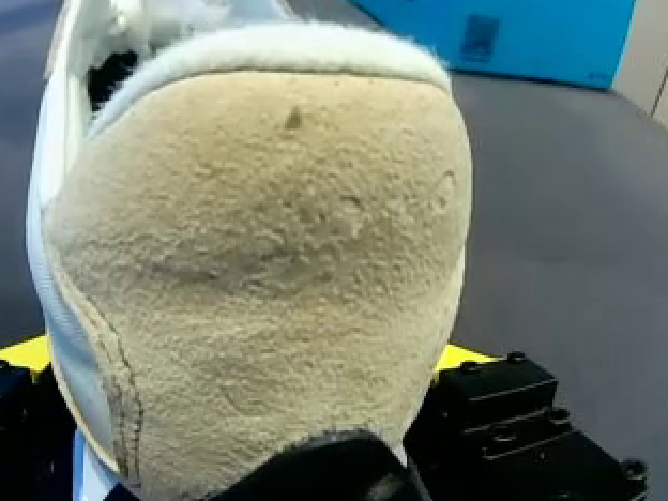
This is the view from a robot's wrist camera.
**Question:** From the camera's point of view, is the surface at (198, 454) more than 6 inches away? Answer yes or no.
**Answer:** No

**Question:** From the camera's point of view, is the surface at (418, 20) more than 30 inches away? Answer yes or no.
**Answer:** No

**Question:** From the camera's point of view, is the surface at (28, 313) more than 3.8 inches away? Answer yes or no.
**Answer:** Yes

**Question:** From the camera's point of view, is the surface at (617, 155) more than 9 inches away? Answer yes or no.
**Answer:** Yes

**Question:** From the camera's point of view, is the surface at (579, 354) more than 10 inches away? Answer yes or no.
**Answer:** No

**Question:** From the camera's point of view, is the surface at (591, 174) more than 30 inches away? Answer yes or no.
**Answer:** No

